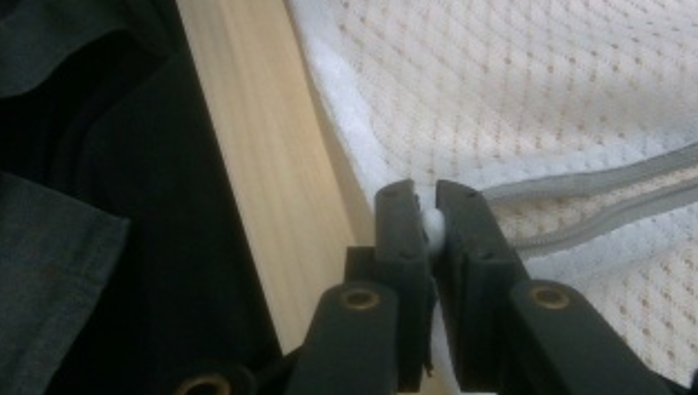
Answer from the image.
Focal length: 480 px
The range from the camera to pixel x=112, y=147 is 20 centimetres.
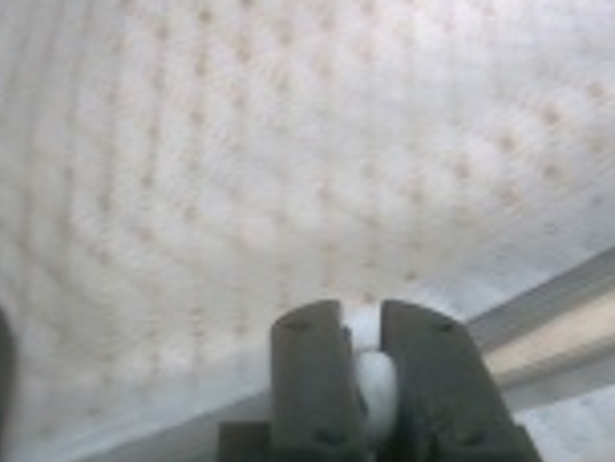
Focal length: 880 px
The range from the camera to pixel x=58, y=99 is 15 centimetres.
